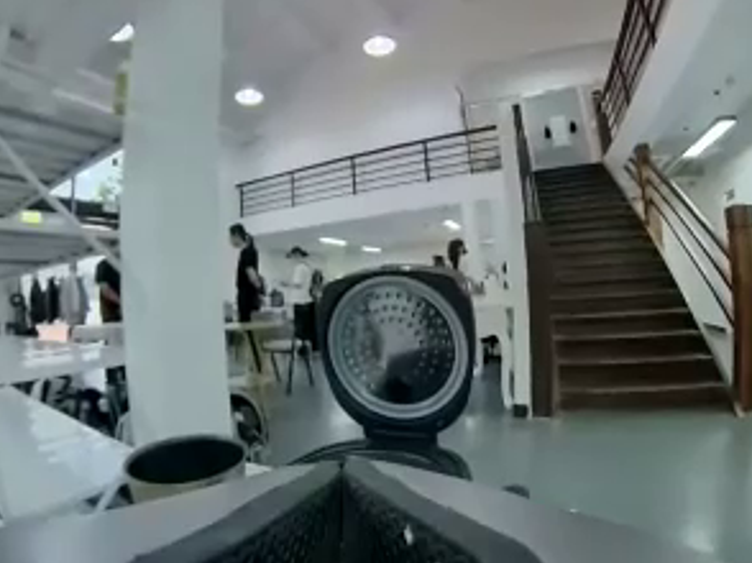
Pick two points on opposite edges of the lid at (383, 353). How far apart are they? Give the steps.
Real size ≈ 25.4 cm
Edges: (323, 353), (477, 353)
Size in the image = 477 − 323 = 154 px
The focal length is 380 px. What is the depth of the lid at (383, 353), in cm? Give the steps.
Distance = focal length × real size / size in the image = 380 × 25.4 / 154 = 62.7 cm
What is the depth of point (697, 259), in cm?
246.2
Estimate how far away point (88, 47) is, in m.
1.75
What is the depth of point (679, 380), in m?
2.19
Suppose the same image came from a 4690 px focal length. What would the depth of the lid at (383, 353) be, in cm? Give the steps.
Distance = focal length × real size / size in the image = 4690 × 25.4 / 154 = 773.5 cm
